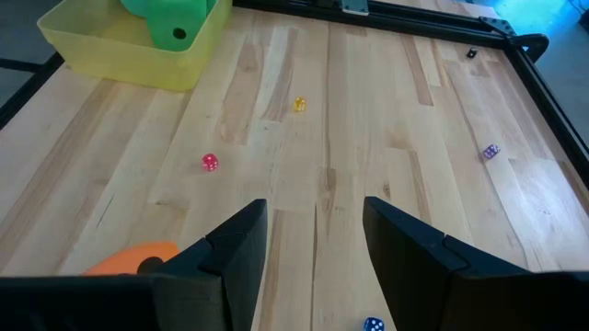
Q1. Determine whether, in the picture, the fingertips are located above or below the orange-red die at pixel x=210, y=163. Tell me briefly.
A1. The fingertips appear below the orange-red die at pixel x=210, y=163 in the picture.

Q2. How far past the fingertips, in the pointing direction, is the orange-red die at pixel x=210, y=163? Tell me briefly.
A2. The orange-red die at pixel x=210, y=163: 21.3 centimeters.

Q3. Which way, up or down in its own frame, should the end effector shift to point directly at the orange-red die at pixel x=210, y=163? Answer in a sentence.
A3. It's down.

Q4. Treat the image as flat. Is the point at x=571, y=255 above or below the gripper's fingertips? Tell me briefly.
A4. In the image, the point at x=571, y=255 is below the gripper's fingertips.

